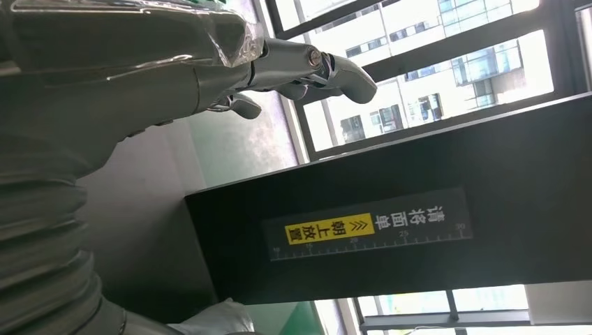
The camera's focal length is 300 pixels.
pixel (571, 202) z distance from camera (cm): 23.2
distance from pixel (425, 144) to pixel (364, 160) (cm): 5.5
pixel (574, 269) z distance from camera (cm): 23.9
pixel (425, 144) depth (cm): 26.1
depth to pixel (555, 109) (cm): 22.5
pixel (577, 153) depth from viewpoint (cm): 22.5
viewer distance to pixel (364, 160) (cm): 28.2
